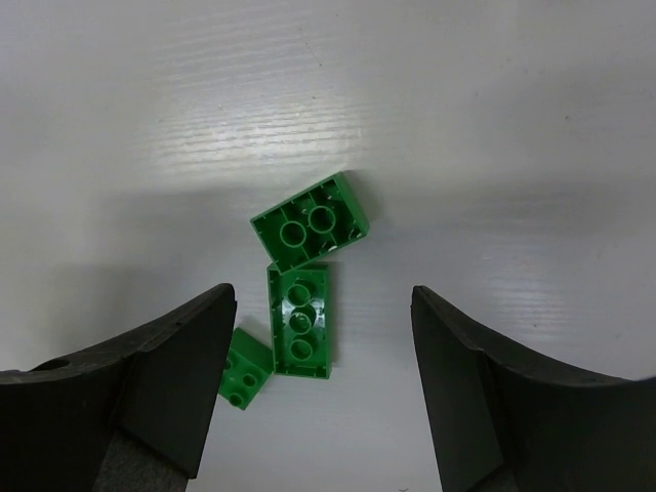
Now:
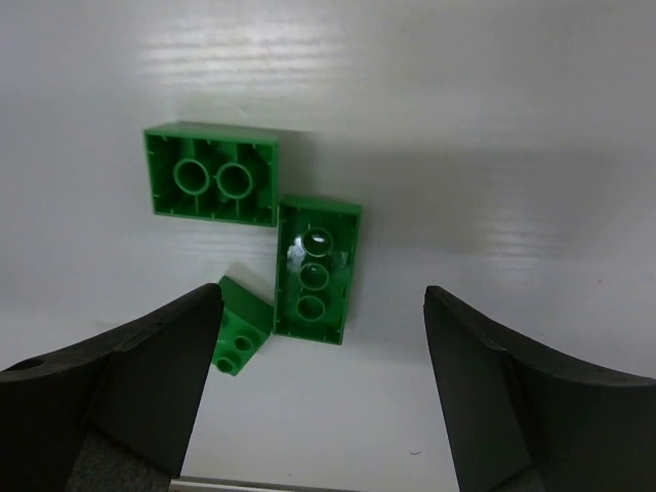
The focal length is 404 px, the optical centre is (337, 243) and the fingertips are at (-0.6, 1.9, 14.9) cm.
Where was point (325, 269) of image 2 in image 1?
[307, 316]
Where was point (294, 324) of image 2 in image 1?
[291, 366]
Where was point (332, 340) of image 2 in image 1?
[321, 376]
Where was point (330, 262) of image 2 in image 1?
[311, 310]
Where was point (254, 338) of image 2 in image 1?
[258, 376]
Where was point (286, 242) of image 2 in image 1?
[276, 298]
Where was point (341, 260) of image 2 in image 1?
[319, 308]
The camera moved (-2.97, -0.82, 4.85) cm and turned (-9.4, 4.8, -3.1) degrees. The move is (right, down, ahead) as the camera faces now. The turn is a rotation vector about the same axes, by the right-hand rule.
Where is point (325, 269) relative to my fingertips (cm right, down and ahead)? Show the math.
Same point in image 1: (307, 316)
Lens distortion: small
Without the rotation = (307, 316) rotated by (9.4, -4.8, 3.1) degrees = (271, 247)
Shift in x = 271 - 325 = -54 px
Pixels from centre = 271 - 337 = -66 px
Depth = (focal length * move right - pixels from centre * move ahead) / shift = (404 * (-2.97) - (-66) * 4.85) / (-54) = (-1199.88 - (-320.1)) / (-54) = -879.78 / (-54) = 16.3 cm
Right of the camera = (x - centre x) * depth / focal length = (325 - 337) * 16.3 / 404 = -0.5 cm
Down from the camera = (y - centre y) * depth / focal length = (269 - 243) * 16.3 / 404 = 1.0 cm
Offset = (right, down, depth) - fingertips = (-0.5, 1.0, 16.3) - (-0.6, 1.9, 14.9) = (0.1, -0.9, 1.4) cm
Would the fingertips close on that exact spot? no
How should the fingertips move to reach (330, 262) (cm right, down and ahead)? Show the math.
Same point in image 1: (311, 310)
Lens distortion: small
Without the rotation = (311, 310) rotated by (9.4, -4.8, 3.1) degrees = (275, 241)
Shift in x = 275 - 330 = -55 px
Pixels from centre = 275 - 337 = -62 px
Depth = (focal length * move right - pixels from centre * move ahead) / shift = (404 * (-2.97) - (-62) * 4.85) / (-55) = (-1199.88 - (-300.7)) / (-55) = -899.18 / (-55) = 16.3 cm
Right of the camera = (x - centre x) * depth / focal length = (330 - 337) * 16.3 / 404 = -0.3 cm
Down from the camera = (y - centre y) * depth / focal length = (262 - 243) * 16.3 / 404 = 0.8 cm
Offset = (right, down, depth) - fingertips = (-0.3, 0.8, 16.3) - (-0.6, 1.9, 14.9) = (0.3, -1.1, 1.4) cm
Would the fingertips close on that exact spot? no
